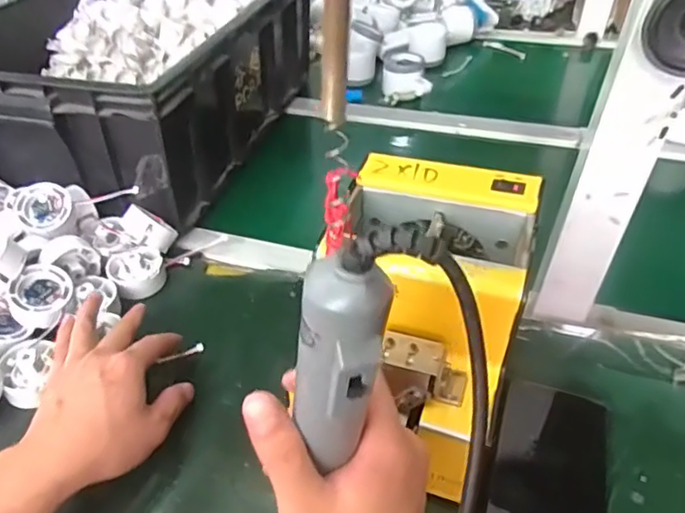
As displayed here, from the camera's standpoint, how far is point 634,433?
17.10 inches

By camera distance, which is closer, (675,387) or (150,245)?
(675,387)

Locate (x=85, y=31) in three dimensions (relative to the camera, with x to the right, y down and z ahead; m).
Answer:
(-0.345, -0.302, 0.749)

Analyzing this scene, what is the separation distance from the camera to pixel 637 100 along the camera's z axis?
38.5 cm

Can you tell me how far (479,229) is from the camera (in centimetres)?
41.0

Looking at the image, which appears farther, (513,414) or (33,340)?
(513,414)

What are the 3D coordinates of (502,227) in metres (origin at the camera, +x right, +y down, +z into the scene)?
(0.105, -0.018, 0.405)

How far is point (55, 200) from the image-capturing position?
1.786 feet

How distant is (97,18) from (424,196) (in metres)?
0.600

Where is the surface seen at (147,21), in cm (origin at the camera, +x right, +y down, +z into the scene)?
(-27.0, -32.3, 78.1)

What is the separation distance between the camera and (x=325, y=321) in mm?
210

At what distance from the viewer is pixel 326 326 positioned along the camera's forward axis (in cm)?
21.0

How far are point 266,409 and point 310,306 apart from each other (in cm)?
6.6

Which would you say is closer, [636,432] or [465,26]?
[636,432]

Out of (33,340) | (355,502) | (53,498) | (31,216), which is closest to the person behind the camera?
(355,502)

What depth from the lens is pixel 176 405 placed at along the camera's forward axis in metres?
0.395

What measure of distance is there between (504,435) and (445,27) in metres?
0.655

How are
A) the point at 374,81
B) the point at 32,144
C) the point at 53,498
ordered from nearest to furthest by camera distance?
the point at 53,498 → the point at 32,144 → the point at 374,81

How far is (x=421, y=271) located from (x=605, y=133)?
16.0 cm

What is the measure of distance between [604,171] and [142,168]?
0.399m

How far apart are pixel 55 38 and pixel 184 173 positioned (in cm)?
35.6

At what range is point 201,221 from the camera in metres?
0.649

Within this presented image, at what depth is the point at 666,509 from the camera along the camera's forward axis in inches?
15.48
